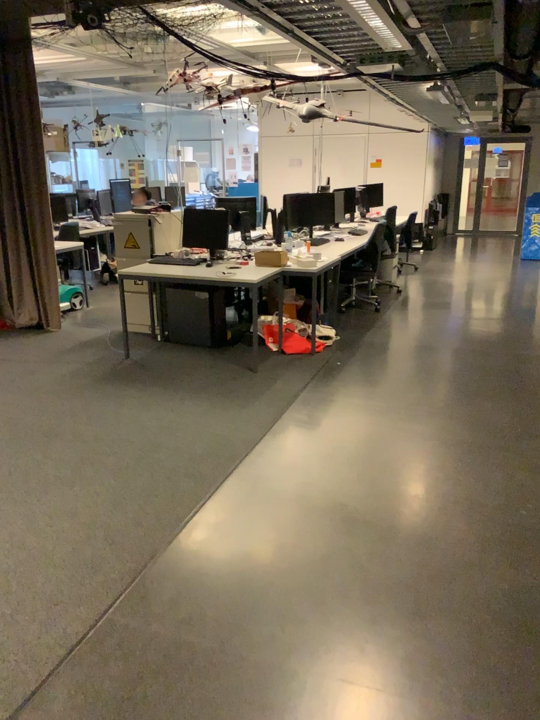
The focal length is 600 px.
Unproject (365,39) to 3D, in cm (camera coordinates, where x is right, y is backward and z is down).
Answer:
(49, -301, -157)

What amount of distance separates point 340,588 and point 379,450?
47.3 inches

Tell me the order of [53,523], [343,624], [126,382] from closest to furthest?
[343,624]
[53,523]
[126,382]

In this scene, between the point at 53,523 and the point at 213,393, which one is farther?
the point at 213,393

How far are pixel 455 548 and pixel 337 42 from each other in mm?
2613

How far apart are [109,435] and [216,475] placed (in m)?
0.81

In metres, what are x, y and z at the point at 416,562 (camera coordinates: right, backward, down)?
(0.58, -2.37, 0.83)

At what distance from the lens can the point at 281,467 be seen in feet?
10.4

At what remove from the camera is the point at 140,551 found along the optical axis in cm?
245

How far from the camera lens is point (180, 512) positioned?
2734mm

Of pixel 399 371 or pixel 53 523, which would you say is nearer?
pixel 53 523

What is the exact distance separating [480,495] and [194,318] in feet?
9.41

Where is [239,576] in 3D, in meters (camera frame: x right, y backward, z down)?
(-0.11, -2.30, 0.86)

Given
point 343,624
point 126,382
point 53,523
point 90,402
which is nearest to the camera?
point 343,624

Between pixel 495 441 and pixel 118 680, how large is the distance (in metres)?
2.38

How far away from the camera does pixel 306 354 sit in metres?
4.94

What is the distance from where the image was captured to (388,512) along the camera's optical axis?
8.93 feet

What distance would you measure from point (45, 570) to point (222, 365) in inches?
99.5

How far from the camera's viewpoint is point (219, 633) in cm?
202

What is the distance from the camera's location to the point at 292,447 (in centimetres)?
338

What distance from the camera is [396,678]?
6.01 feet

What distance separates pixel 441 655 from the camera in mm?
1919
